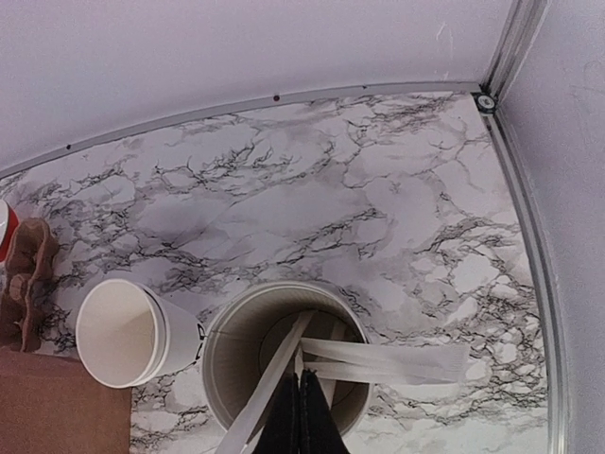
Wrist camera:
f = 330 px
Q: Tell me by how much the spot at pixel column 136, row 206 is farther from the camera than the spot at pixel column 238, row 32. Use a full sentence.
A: From the viewpoint, the spot at pixel column 136, row 206 is farther than the spot at pixel column 238, row 32 by approximately 58 mm.
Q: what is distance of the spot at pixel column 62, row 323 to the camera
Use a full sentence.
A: The distance between the lens and the spot at pixel column 62, row 323 is 365 mm.
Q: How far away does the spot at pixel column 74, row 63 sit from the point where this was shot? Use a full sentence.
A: The estimated depth of the spot at pixel column 74, row 63 from the camera is 353 mm.
